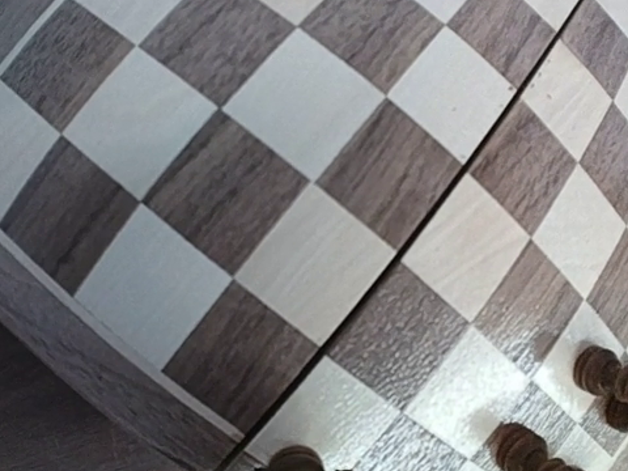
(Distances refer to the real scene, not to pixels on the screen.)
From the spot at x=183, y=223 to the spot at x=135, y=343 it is 3.3 centimeters.
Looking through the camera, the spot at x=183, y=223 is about 10.5 centimeters away.
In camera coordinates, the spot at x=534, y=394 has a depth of 11.8 centimeters.
